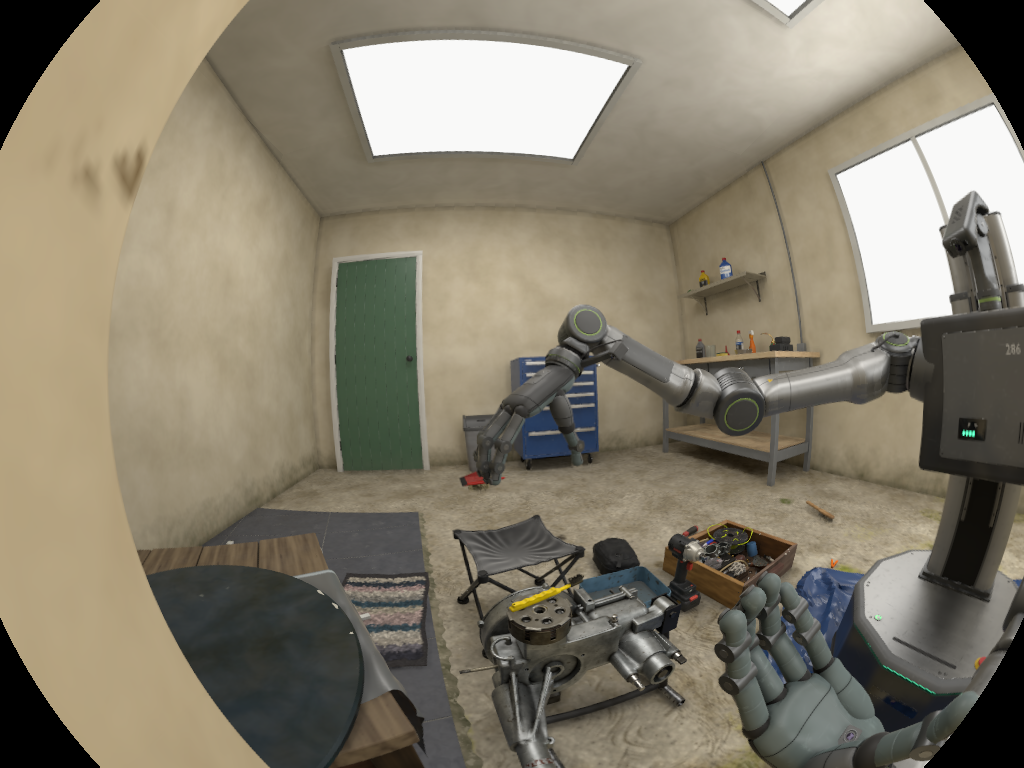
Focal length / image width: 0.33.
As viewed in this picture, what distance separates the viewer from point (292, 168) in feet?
6.448

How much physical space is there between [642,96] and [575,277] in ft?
6.460

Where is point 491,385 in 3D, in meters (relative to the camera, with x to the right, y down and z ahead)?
(-0.193, 0.014, 3.193)

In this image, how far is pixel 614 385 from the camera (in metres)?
3.400

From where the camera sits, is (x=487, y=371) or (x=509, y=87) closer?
(x=509, y=87)

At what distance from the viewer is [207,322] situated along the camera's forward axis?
1.333 m

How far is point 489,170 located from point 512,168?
19.8 centimetres

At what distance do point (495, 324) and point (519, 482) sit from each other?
1.497m

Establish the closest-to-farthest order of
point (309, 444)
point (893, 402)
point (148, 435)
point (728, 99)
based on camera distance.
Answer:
point (148, 435) < point (893, 402) < point (728, 99) < point (309, 444)

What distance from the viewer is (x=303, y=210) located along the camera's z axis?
2461 millimetres

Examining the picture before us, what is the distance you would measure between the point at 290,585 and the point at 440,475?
8.244ft

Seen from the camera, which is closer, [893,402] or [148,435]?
[148,435]

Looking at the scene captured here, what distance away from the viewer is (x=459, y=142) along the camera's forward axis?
2077mm

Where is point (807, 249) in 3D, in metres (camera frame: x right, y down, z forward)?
(2.258, -1.028, 1.748)

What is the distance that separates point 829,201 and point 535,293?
280.1 centimetres

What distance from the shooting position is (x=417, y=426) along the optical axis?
297.6cm

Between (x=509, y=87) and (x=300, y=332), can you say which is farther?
(x=300, y=332)

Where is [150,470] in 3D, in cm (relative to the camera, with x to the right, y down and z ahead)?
(-158.5, 37.9, 83.8)

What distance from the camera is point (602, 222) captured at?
11.107 ft

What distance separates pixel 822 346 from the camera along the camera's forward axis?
5.746 feet

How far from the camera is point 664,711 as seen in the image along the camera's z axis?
0.467m

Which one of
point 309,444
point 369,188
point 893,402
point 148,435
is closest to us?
point 148,435

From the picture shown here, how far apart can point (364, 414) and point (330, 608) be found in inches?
110.82
